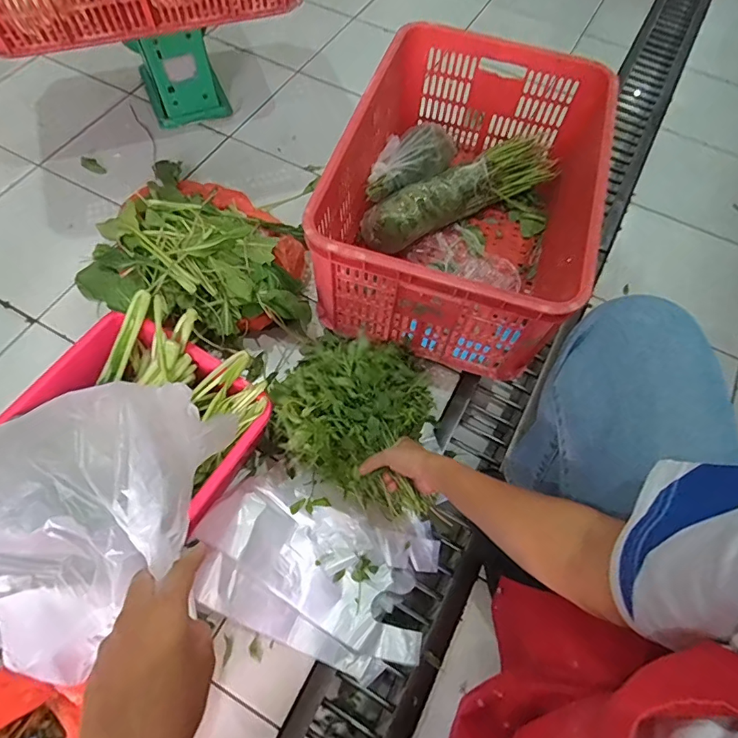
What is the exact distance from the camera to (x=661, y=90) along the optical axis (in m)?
1.322

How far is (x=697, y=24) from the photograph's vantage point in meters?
1.482

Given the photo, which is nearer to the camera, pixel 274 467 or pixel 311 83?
pixel 274 467

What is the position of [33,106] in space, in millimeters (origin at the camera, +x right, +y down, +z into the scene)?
(-836, -654, 1171)

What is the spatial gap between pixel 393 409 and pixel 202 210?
1.757 ft

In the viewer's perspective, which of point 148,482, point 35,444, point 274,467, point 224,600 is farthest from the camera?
point 274,467

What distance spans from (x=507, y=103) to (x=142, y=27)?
2.425 feet

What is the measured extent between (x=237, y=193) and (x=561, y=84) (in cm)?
70.9

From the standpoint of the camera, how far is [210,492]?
65.8cm

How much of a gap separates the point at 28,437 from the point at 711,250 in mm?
1265

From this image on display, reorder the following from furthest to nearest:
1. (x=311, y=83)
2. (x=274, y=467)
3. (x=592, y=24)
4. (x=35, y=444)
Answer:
1. (x=592, y=24)
2. (x=311, y=83)
3. (x=274, y=467)
4. (x=35, y=444)

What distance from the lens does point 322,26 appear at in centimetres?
136.2

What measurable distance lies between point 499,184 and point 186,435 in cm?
88.0

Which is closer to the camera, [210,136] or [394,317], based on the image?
[394,317]

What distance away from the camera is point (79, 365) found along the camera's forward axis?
28.64 inches

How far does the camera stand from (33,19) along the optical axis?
2.681 ft

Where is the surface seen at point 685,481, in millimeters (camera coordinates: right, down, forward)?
(235, 83, 349)

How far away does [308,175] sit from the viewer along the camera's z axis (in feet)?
3.563

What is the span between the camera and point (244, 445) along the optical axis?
0.675 m

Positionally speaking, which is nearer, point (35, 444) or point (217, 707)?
point (35, 444)

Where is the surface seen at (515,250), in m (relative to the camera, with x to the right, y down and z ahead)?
(0.314, -0.253, 1.006)

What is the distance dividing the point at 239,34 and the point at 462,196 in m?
0.854

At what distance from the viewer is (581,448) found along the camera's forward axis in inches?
17.72
